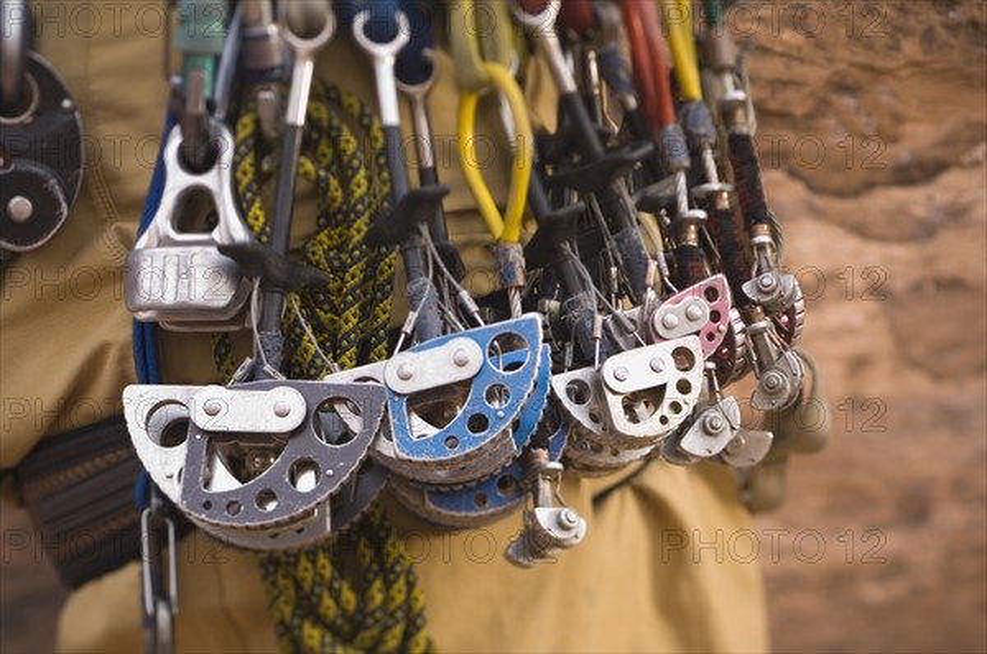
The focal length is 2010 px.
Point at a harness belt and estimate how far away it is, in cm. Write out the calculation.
Location: (84, 500)
Endpoints: (81, 428), (89, 580)
Apparent span = √((89 - 81)² + (580 - 428)²) = 152 px
Actual span ≈ 7.0 cm
Depth = focal length × actual span / apparent span = 2010 × 7.0 / 152 = 92.6 cm
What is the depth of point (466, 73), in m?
0.91
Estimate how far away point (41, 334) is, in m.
0.92
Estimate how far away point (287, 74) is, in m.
0.89
